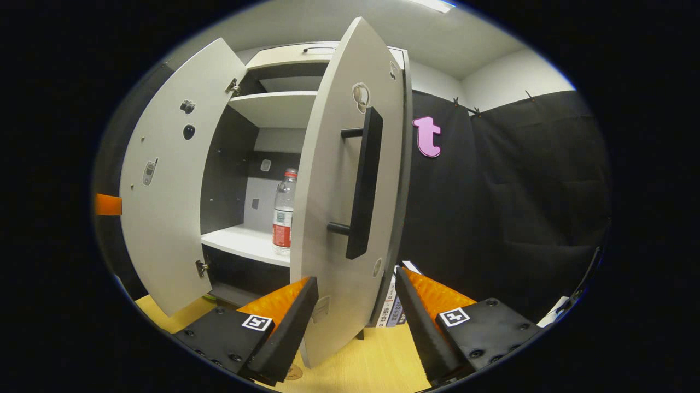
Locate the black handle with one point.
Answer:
(363, 185)

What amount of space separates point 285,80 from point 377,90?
433 millimetres

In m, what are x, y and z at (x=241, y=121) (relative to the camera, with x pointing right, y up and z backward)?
(-0.371, 0.305, -0.448)

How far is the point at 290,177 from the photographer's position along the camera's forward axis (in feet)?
1.226

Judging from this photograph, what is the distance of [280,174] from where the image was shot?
2.065ft

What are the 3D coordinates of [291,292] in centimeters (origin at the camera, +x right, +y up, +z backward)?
(-4.4, -7.8, -10.8)

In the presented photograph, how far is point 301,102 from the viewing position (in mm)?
401

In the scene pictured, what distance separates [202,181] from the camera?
12.81 inches

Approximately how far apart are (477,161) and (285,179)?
1.098m

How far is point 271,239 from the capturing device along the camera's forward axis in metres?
0.493

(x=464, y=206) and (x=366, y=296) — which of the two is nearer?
(x=366, y=296)

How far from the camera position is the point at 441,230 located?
0.848 m

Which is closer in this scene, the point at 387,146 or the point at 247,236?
the point at 387,146

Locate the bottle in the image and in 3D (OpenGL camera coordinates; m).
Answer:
[283, 215], at (-0.146, -0.036, -0.359)

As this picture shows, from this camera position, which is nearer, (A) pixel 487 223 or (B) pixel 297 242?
(B) pixel 297 242

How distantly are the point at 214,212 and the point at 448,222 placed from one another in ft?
3.463

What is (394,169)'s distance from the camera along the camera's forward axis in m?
0.312

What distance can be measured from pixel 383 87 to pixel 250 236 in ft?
1.883

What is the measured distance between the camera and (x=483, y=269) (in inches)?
27.66
